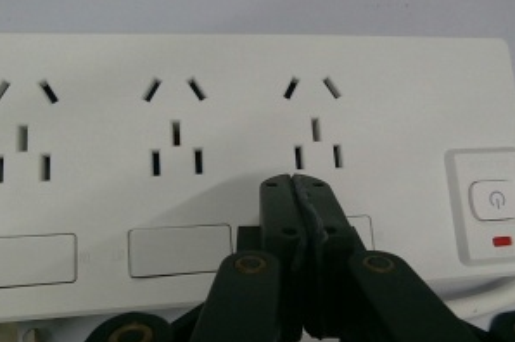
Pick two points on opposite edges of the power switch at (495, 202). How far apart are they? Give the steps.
Actual size ≈ 1.3 cm
Edges: (495, 180), (495, 220)
Apparent size = 220 - 180 = 40 px
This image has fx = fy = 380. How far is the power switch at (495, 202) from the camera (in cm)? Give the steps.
Distance = focal length * actual size / apparent size = 380 * 1.3 / 40 = 12.3 cm
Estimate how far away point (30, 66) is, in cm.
11.1
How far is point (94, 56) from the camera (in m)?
0.114
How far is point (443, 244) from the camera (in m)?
0.117
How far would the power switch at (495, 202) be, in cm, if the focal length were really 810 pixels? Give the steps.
Distance = focal length * actual size / apparent size = 810 * 1.3 / 40 = 26.3 cm
